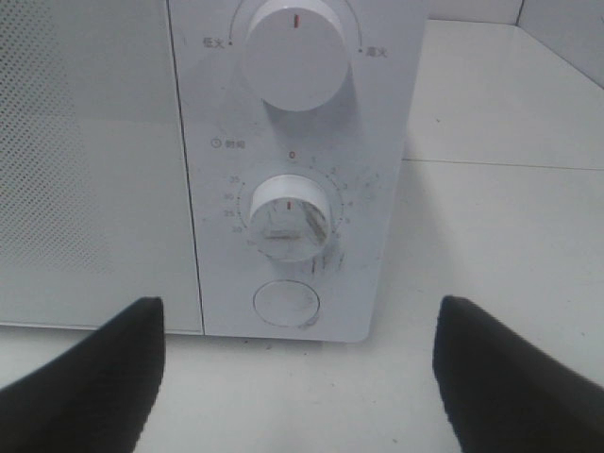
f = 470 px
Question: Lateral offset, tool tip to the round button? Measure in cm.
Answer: 0.6 to the left

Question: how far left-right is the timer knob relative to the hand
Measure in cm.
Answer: 0.3 to the left

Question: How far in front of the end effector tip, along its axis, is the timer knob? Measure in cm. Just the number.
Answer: 8.6

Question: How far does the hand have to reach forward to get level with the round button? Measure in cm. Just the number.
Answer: 11.9

